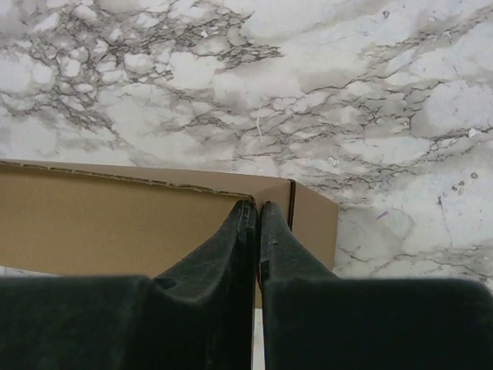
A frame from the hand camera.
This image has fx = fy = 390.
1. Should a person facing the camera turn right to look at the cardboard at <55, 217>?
yes
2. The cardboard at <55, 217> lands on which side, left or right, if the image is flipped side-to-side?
right
